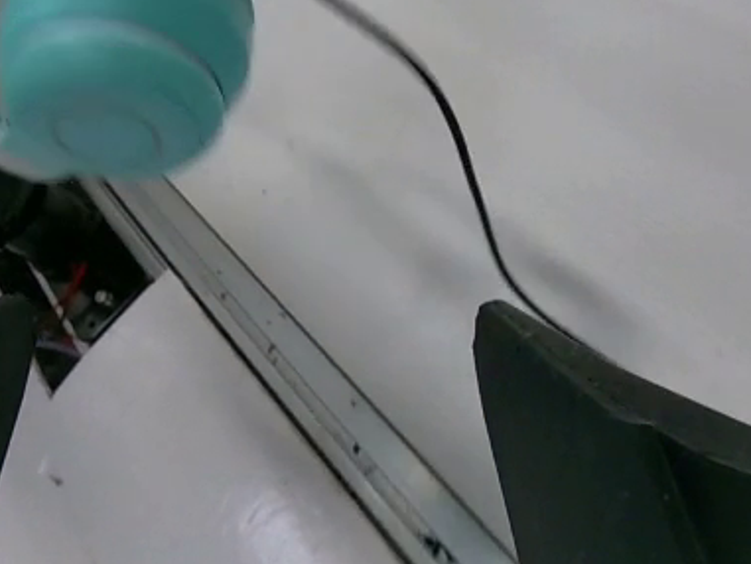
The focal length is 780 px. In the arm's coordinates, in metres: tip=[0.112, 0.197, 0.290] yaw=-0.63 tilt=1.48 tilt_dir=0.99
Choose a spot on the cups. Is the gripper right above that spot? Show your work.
Cups: pixel (125, 42)
Where the gripper would land: (579, 558)
Gap right in the picture ≈ -0.039 m
Gap up in the picture ≈ 0.091 m
Picture right, in the arm's axes = (cos(yaw), sin(yaw)) = (cos(-0.63), sin(-0.63)) = (0.808, -0.589)
Picture up, in the arm's axes = (-sin(yaw), cos(yaw)) = (0.589, 0.808)
Move = gap right × picture right + gap up × picture up = -0.039 × (0.808, -0.589) + 0.091 × (0.589, 0.808) = (0.022, 0.096) m
New position = tip + move = (0.112, 0.197) + (0.022, 0.096) = (0.134, 0.293) m
Distance to move = √(0.022² + 0.096²) = 0.098 m
Lined up (within 0.02 m)? 0.098 ≥ 0.02, so no
